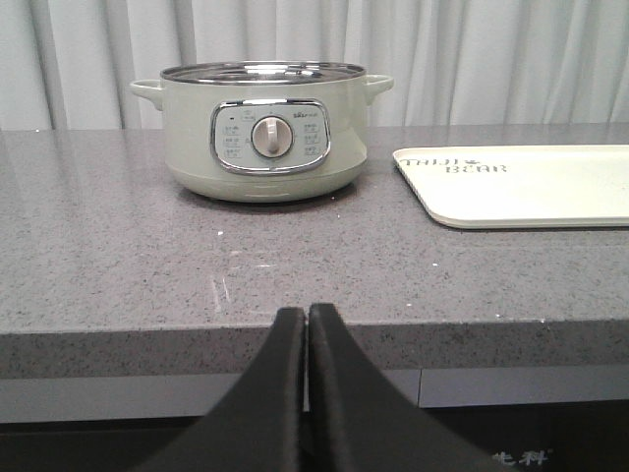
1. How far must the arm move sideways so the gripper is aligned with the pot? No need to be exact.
4 cm left
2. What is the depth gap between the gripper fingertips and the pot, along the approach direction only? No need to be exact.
about 37 cm
